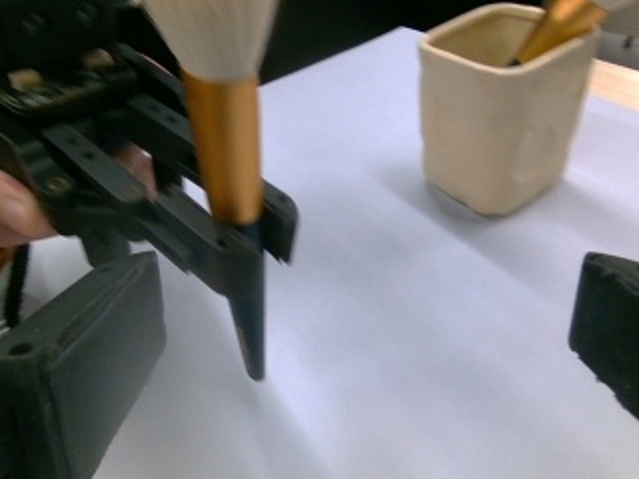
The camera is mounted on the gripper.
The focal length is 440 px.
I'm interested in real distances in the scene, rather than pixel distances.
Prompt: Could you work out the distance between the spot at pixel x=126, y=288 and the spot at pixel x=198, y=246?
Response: 2.3 inches

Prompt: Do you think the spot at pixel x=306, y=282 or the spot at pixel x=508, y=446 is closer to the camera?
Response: the spot at pixel x=508, y=446

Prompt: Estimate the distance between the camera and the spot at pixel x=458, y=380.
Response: 8.8 inches

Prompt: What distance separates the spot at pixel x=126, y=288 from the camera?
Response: 3.0 inches

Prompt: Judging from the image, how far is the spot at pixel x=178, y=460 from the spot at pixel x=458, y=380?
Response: 5.9 inches

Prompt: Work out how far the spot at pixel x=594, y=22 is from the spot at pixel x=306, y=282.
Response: 8.8 inches

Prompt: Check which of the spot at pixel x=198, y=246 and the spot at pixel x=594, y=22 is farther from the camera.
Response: the spot at pixel x=594, y=22

